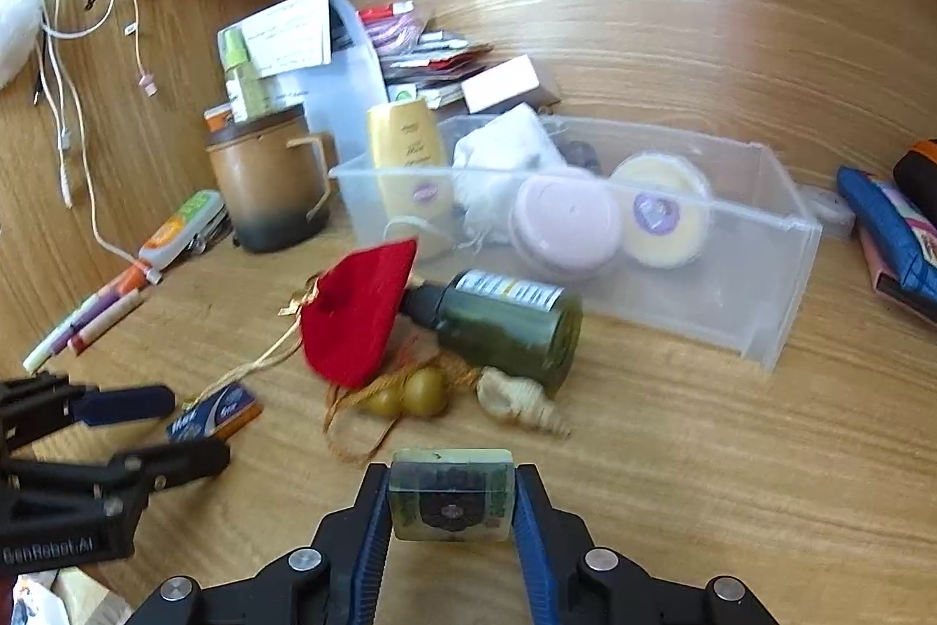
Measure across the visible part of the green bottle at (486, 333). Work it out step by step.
Real size ≈ 3.8 cm
Opposite edges: (474, 365), (508, 277)
Size in the image = √((508 − 474)² + (365 − 277)²) = 94 px
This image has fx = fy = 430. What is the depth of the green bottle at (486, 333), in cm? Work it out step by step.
Distance from the camera = focal length × real size ÷ size in the image = 430 × 3.8 ÷ 94 = 17.4 cm
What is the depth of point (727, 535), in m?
0.118
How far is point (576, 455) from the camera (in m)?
0.155
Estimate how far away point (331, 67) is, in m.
0.313
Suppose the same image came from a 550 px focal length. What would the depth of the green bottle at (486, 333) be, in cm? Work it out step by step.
Distance from the camera = focal length × real size ÷ size in the image = 550 × 3.8 ÷ 94 = 22.2 cm
